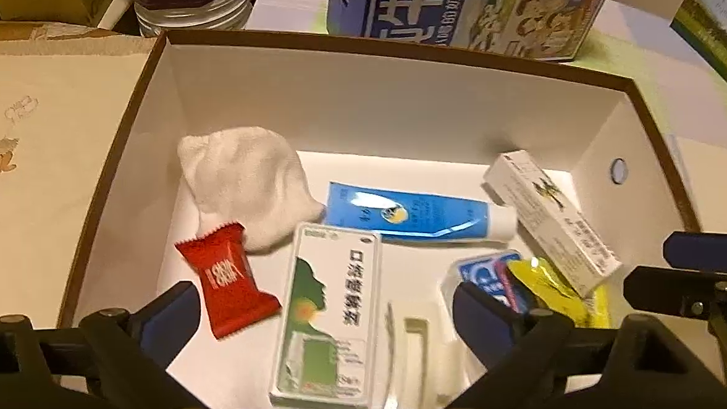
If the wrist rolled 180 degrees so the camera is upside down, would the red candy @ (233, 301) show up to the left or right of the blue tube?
Right
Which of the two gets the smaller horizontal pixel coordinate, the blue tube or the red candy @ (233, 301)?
The red candy
